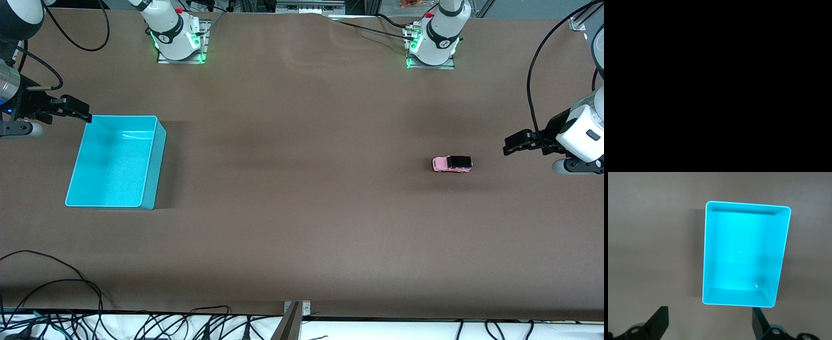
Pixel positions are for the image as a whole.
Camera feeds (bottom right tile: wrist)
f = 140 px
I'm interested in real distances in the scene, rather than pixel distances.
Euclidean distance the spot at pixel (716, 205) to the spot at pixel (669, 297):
390 mm
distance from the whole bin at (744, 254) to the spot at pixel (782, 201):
218 mm
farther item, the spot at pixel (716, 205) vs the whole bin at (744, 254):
the whole bin at (744, 254)
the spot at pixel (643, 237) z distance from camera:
508 mm
